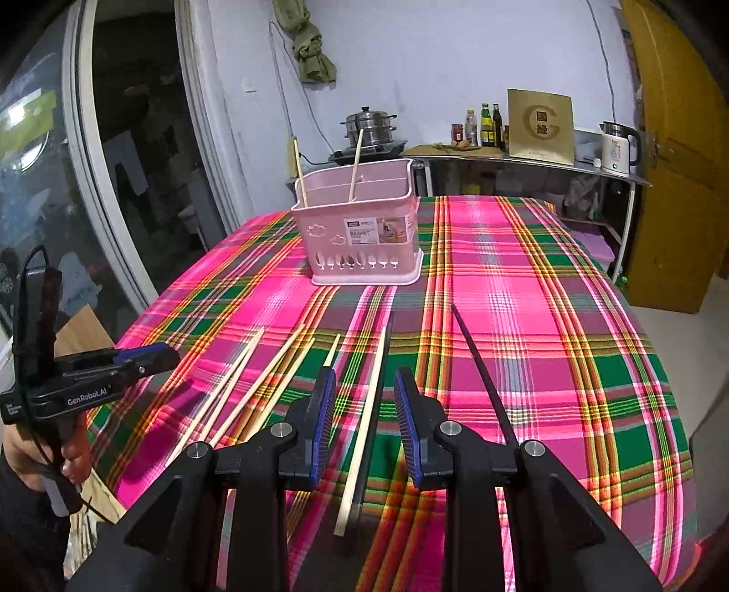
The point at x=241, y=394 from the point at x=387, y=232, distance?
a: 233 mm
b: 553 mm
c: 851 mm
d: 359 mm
a
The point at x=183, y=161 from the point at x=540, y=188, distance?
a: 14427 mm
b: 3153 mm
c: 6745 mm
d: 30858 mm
b
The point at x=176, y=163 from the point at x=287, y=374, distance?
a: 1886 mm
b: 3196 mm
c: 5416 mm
b
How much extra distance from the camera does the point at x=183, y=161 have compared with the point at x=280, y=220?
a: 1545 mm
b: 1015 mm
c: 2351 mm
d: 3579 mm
a
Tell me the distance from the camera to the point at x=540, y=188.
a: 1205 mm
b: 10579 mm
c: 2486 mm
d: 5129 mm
a
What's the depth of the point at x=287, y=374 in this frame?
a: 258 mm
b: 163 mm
a
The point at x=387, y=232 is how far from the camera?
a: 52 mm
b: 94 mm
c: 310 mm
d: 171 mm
c
